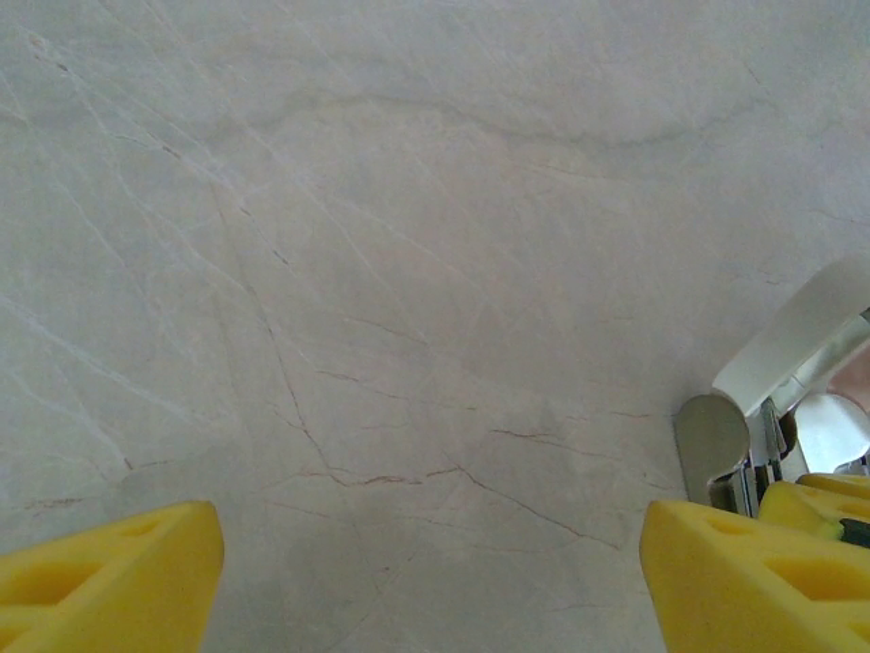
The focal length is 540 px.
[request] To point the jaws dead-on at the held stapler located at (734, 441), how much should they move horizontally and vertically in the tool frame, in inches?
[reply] right by 3.8 inches and down by 1.3 inches
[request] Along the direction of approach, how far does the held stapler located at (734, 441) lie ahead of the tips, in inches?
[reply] 2.6 inches
